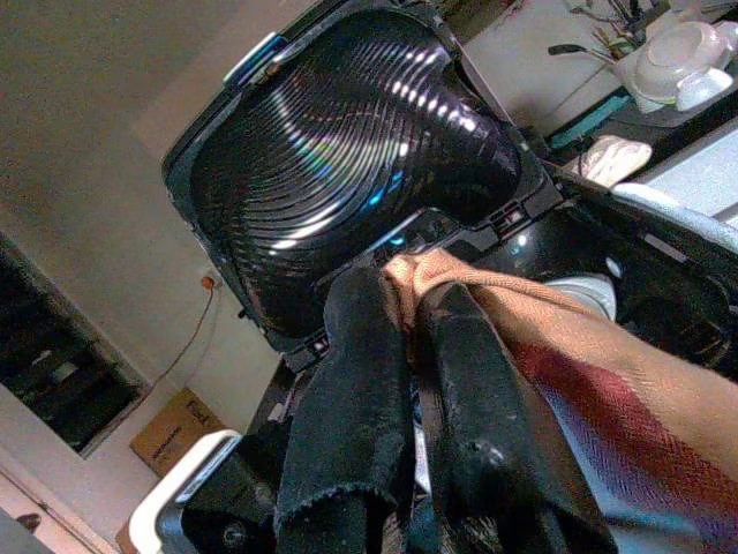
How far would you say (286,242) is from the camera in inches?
28.55

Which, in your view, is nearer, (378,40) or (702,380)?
(702,380)

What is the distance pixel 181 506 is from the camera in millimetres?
163

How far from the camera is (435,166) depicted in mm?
643

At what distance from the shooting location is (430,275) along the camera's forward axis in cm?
9.3

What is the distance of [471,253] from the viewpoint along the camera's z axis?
65.9 cm

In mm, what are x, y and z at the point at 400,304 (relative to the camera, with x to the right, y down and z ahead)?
(7, 6, 90)

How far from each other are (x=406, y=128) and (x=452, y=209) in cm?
13.0

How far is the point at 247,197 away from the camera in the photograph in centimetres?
73.4

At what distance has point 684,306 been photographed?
39.3cm

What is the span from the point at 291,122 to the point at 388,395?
2.264 ft

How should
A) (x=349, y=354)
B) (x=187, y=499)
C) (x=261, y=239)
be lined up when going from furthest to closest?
(x=261, y=239)
(x=187, y=499)
(x=349, y=354)

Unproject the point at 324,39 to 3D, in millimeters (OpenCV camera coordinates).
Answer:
(-60, -337, 679)

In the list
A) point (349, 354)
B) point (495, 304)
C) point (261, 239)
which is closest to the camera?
point (349, 354)

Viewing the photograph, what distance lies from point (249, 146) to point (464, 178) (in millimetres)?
332

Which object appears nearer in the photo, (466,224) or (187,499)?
(187,499)

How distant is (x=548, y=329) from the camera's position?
3.63 inches

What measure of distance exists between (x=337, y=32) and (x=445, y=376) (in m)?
0.707

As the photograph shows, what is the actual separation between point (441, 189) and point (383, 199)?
8.4cm

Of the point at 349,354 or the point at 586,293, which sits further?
the point at 586,293

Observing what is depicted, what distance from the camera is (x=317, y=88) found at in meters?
0.689

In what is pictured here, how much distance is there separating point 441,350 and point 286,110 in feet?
2.266

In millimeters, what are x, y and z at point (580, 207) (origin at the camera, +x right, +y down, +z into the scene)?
(285, -85, 616)
